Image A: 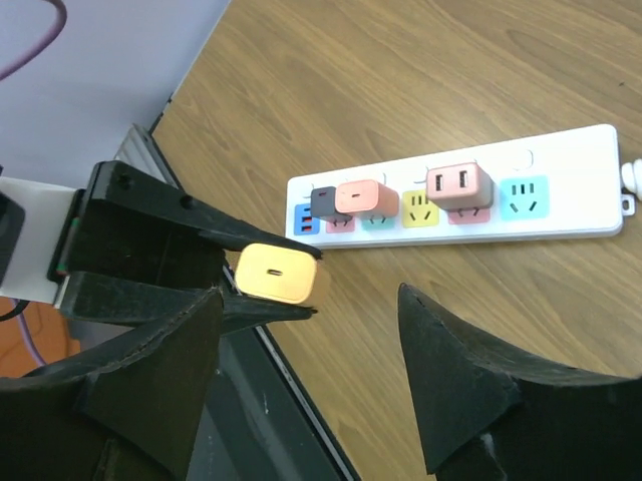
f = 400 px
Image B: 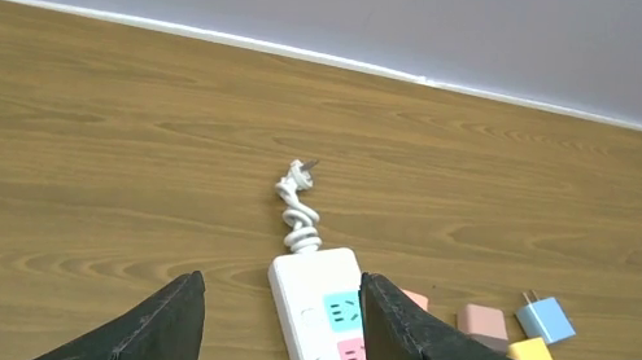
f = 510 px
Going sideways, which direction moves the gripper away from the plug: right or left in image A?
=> Left
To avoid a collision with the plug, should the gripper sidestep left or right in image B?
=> Left
